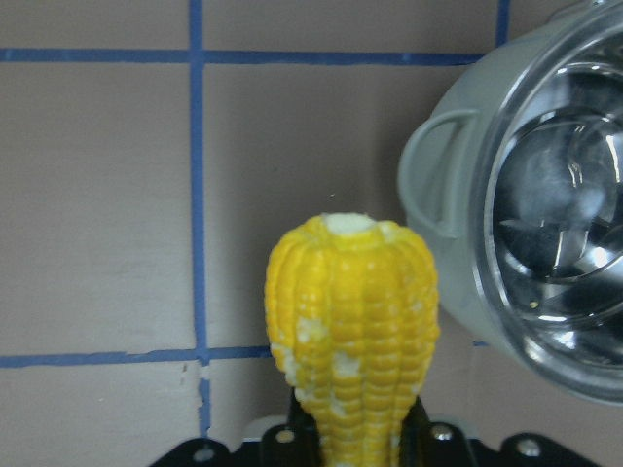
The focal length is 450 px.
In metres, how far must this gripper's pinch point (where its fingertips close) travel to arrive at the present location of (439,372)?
0.28

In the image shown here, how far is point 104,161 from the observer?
1.190ft

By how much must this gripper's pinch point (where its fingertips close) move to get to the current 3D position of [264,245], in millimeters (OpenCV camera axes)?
(-54, -49, 218)

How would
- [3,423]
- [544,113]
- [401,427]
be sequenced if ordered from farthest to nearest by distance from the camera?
[3,423]
[544,113]
[401,427]

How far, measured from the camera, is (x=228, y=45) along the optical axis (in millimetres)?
359

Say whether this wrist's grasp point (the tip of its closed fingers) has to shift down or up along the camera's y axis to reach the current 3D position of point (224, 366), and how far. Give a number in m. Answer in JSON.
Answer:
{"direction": "down", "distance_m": 0.057}

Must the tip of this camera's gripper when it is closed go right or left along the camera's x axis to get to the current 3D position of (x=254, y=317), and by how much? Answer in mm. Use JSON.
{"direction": "left", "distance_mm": 63}

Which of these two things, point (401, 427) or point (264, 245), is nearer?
point (401, 427)

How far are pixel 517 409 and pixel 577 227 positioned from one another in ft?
0.60

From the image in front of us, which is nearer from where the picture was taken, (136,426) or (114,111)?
(114,111)

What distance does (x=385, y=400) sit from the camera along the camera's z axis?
11.3 cm

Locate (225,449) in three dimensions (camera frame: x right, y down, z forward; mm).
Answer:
(-22, 53, 112)

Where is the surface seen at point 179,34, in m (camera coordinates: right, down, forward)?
(-0.106, -0.158, 0.355)

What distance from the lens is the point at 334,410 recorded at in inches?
4.48

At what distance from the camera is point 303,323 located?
4.32 inches

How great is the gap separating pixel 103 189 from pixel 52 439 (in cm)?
22.3

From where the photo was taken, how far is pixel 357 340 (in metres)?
0.11

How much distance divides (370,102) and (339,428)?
307 mm

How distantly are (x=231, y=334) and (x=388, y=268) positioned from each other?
301mm

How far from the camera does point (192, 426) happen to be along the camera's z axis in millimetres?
397

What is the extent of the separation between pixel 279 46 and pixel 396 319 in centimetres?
31.0

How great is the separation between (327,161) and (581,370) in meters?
0.23

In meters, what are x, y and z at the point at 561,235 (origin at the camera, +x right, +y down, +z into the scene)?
(0.203, 0.000, 0.370)

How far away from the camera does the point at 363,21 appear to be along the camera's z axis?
1.213 feet

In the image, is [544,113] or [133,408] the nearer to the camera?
[544,113]

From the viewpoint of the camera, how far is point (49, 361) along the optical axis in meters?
0.38

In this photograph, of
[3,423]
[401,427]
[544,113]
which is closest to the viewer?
[401,427]
